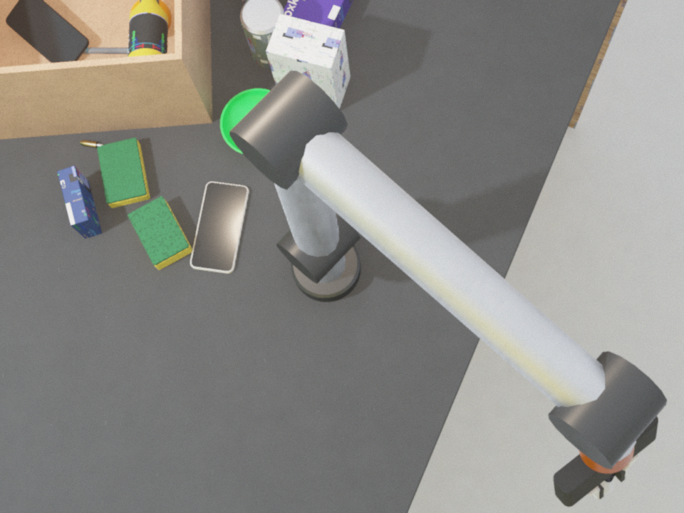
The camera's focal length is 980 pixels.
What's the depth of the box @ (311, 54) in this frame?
approximately 1.41 metres
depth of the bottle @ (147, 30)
approximately 1.46 metres
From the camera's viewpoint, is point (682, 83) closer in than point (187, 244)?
no
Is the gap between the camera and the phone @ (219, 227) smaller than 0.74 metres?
no
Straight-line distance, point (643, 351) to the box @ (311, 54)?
approximately 1.18 metres
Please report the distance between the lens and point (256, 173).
approximately 1.54 metres
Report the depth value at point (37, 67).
approximately 1.36 metres
